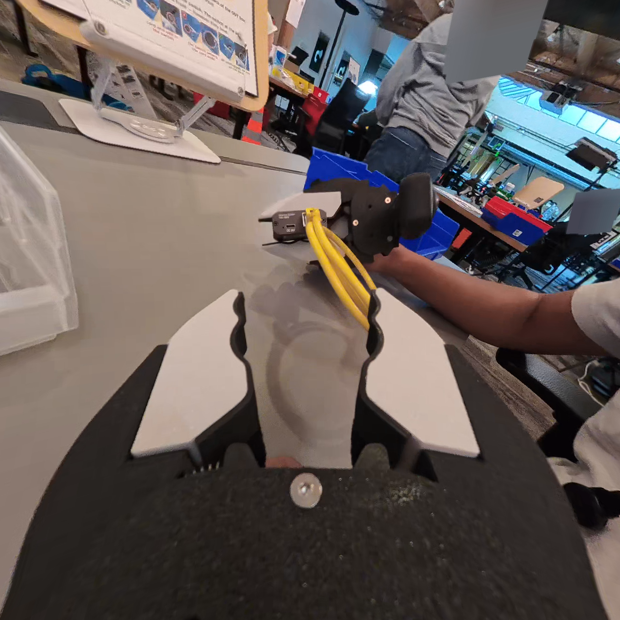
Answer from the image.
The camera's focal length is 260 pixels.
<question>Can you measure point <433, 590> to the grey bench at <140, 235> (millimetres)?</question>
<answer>The distance is about 337 millimetres.</answer>
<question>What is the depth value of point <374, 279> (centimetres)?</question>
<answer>Depth: 43.5 centimetres.</answer>
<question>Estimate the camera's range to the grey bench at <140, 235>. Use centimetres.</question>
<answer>28.0 centimetres.</answer>
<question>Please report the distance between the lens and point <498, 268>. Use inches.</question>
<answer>The camera is 113.4 inches from point <498, 268>.</answer>
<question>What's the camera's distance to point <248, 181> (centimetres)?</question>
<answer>About 52.5 centimetres.</answer>
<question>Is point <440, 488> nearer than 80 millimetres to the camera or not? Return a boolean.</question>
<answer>True</answer>
